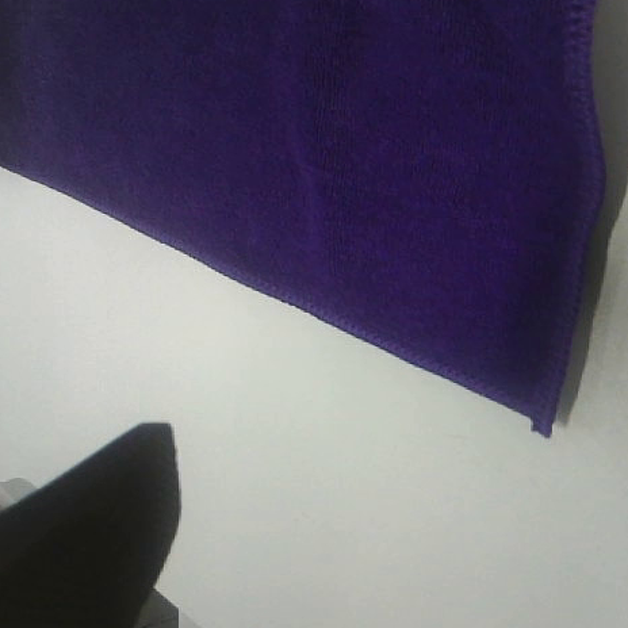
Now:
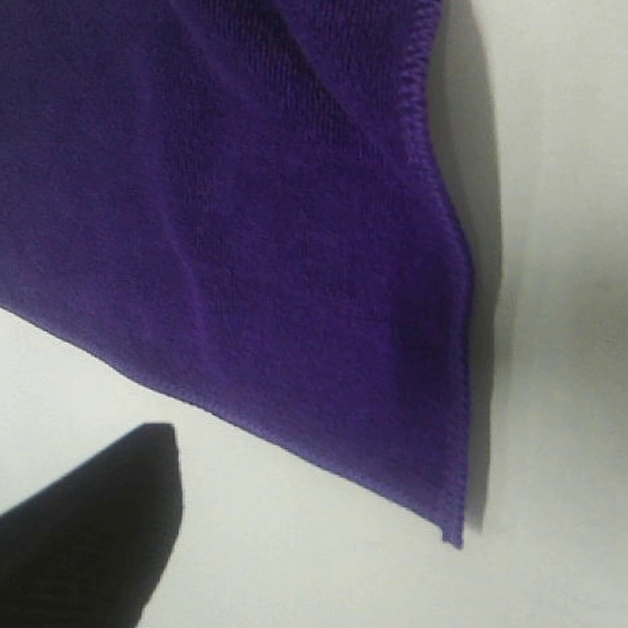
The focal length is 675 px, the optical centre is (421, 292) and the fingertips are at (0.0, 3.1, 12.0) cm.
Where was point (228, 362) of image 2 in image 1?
[336, 266]
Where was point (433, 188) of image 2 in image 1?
[585, 108]
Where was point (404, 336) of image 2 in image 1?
[520, 247]
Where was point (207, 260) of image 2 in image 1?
[331, 170]
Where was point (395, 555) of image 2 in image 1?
[481, 443]
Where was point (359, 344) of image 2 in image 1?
[472, 254]
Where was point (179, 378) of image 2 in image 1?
[280, 280]
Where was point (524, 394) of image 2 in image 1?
[627, 306]
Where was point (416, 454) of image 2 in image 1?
[515, 353]
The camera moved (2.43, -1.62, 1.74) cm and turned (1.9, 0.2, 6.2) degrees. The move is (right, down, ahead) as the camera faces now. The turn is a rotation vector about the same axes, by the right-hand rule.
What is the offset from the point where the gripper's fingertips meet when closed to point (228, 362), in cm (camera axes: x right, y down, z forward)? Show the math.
Same point in image 1: (336, 266)
Lens distortion: small
With the camera's turn undone = (336, 266) rotated by (-1.9, -0.2, -6.2) degrees = (333, 298)
Shift in x = 333 - 228 = 105 px
Pixels from centre = 333 - 421 = -88 px
Depth = (focal length × move right - pixels from centre × move ahead) / shift = (675 × 2.43 - (-88) × 1.74) / 105 = (1640.25 - (-153.12)) / 105 = 1793.37 / 105 = 17.1 cm
Right of the camera = (x - centre x) × depth / focal length = (228 - 421) × 17.1 / 675 = -4.9 cm
Down from the camera = (y - centre y) × depth / focal length = (362 - 292) × 17.1 / 675 = 1.8 cm
From the fingertips = (right, down, depth) - fingertips = (-4.9, 1.8, 17.1) - (0.0, 3.1, 12.0) = (-4.9, -1.3, 5.1) cm
Between the fingers? no
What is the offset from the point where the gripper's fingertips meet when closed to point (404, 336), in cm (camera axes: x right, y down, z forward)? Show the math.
Same point in image 1: (520, 247)
Lens distortion: small
With the camera's turn undone = (520, 247) rotated by (-1.9, -0.2, -6.2) degrees = (513, 259)
Shift in x = 513 - 404 = 109 px
Pixels from centre = 513 - 421 = 92 px
Depth = (focal length × move right - pixels from centre × move ahead) / shift = (675 × 2.43 - 92 × 1.74) / 109 = (1640.25 - 160.08) / 109 = 1480.17 / 109 = 13.6 cm
Right of the camera = (x - centre x) × depth / focal length = (404 - 421) × 13.6 / 675 = -0.3 cm
Down from the camera = (y - centre y) × depth / focal length = (336 - 292) × 13.6 / 675 = 0.9 cm
From the fingertips = (right, down, depth) - fingertips = (-0.3, 0.9, 13.6) - (0.0, 3.1, 12.0) = (-0.3, -2.2, 1.6) cm
Between the fingers? no
